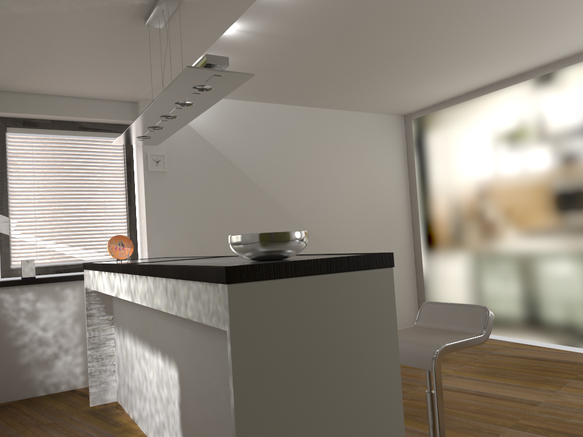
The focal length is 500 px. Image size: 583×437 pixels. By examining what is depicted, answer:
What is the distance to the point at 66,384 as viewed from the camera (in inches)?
177

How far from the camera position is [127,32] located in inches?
133

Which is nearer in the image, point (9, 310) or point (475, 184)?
point (9, 310)

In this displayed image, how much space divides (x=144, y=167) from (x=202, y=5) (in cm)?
215

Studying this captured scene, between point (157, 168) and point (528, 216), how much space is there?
373 cm

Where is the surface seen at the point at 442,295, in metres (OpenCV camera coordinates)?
(1.83, 0.93, 6.11)

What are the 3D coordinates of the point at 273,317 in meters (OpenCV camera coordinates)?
(-0.06, 0.31, 1.58)

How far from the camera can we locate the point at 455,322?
2.34m

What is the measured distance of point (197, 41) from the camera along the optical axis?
142 inches

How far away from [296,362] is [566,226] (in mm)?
4083

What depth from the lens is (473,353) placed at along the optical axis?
4944 millimetres

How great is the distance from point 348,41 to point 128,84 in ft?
6.39

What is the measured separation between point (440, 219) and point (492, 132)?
120cm

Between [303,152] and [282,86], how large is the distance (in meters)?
0.96

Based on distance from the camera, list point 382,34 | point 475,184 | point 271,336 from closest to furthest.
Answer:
1. point 271,336
2. point 382,34
3. point 475,184

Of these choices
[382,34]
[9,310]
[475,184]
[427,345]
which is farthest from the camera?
[475,184]

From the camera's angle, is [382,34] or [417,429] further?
[382,34]

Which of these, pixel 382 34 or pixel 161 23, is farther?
pixel 382 34

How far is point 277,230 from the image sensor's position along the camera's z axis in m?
5.55

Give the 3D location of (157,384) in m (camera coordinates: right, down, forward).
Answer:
(-0.79, 0.98, 2.99)

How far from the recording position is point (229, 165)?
209 inches

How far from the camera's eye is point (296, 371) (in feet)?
5.29

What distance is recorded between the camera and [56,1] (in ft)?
9.58
